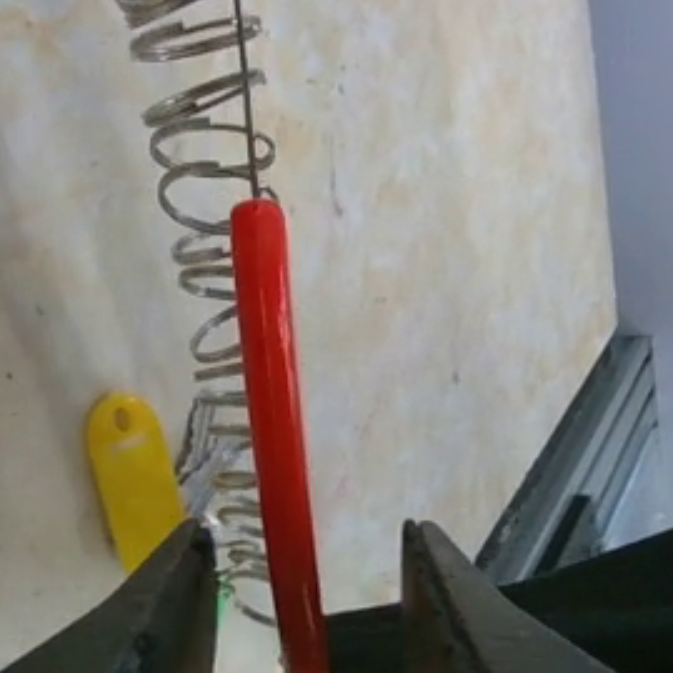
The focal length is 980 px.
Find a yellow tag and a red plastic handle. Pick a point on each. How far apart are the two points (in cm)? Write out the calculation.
Yellow tag: pixel (126, 444), depth ~ 23.1 cm
Red plastic handle: pixel (258, 243), depth ~ 11.8 cm
Difference across the image ~ 4.5 cm
Depth difference = 23.1 - 11.8 = 11.3 cm
Straight-line distance = sqrt(difference across the image**2 + depth difference**2) = sqrt(4.5**2 + 11.3**2) = 12.2 cm
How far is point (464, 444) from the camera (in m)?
0.430
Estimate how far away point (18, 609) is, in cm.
21.1
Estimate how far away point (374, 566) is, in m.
0.358
